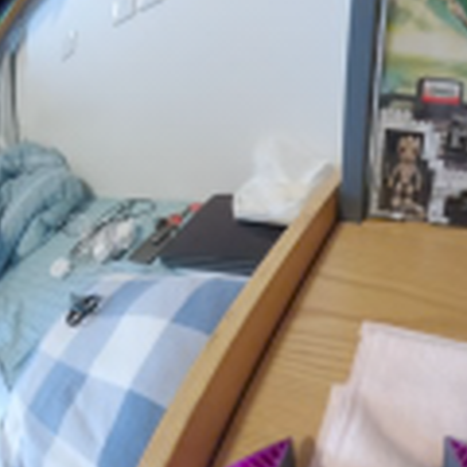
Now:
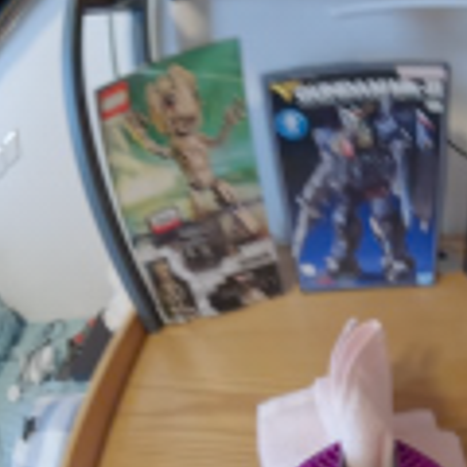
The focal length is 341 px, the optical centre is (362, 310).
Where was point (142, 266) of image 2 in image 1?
[381, 134]
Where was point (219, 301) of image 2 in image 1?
[455, 210]
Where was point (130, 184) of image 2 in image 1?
[414, 35]
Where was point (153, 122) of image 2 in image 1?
out of view
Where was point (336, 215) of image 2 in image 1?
out of view
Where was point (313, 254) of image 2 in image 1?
out of view
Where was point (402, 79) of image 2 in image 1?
out of view
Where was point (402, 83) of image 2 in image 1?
out of view
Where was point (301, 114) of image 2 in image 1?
out of view
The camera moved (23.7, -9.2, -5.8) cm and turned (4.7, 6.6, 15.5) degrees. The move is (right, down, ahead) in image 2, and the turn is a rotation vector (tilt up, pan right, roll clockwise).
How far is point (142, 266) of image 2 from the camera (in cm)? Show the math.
Same point in image 1: (381, 134)
Lens distortion: too large to triangulate
Depth by eye ~ 39.3 cm
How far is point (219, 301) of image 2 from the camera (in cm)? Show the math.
Same point in image 1: (455, 210)
Lens distortion: too large to triangulate
Depth by eye ~ 45.5 cm
